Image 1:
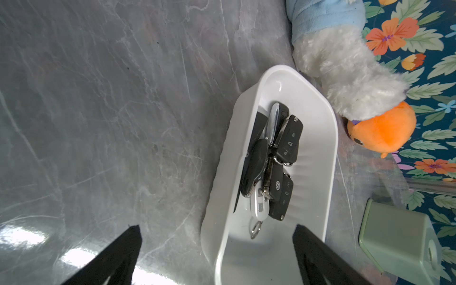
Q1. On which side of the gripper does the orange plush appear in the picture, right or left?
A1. right

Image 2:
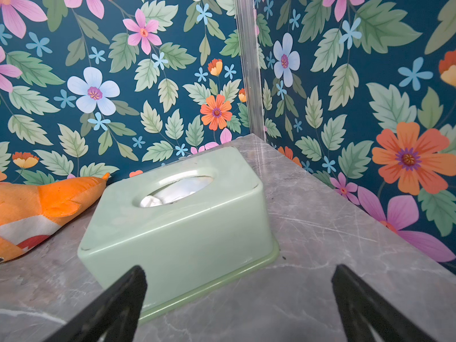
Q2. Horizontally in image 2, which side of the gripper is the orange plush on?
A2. left

